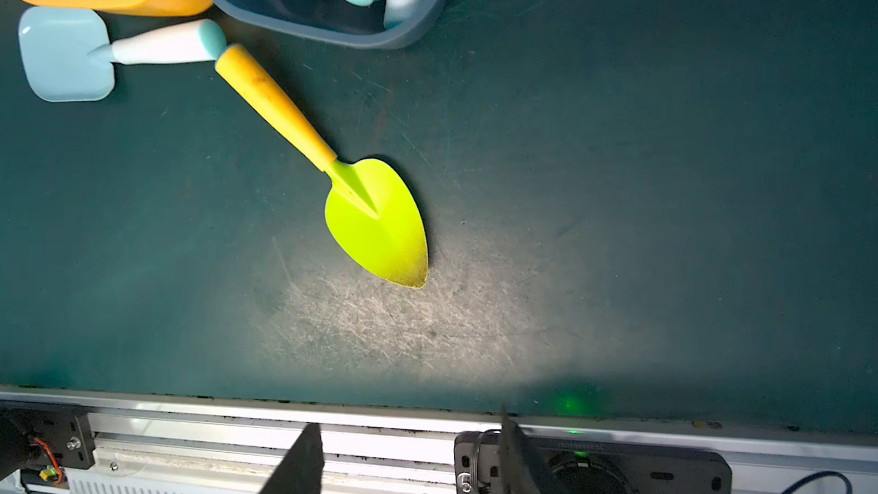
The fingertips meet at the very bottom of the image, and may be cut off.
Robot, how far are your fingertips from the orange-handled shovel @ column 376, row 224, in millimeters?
212mm
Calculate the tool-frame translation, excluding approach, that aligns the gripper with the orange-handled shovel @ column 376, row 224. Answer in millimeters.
27mm left, 34mm down
